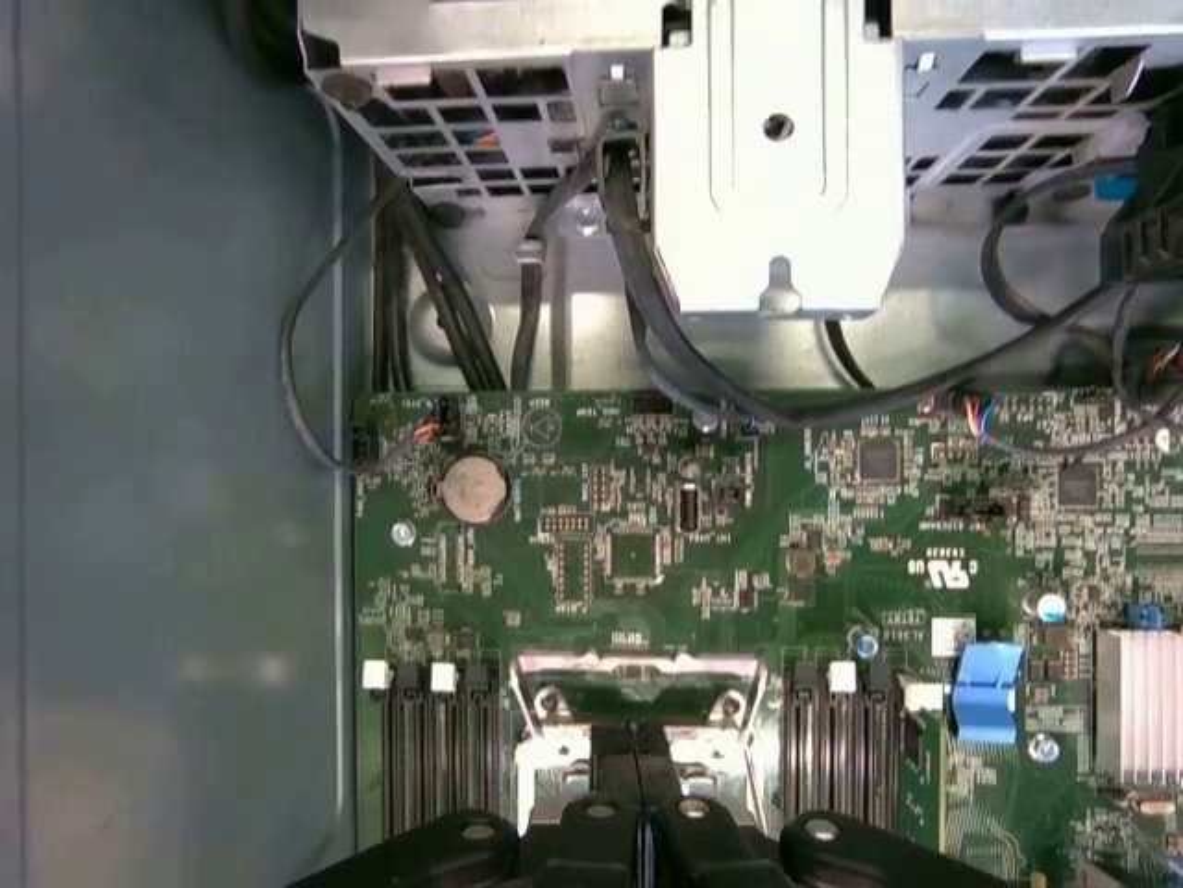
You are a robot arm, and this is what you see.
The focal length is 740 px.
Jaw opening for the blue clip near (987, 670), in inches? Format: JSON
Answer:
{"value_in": 0.7}
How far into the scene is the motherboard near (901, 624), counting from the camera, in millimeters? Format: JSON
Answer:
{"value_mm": 220}
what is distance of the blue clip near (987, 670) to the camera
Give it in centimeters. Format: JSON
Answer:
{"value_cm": 21.3}
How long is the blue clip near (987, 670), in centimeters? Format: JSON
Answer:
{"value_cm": 3.1}
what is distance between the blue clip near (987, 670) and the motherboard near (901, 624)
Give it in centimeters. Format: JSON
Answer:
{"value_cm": 2.7}
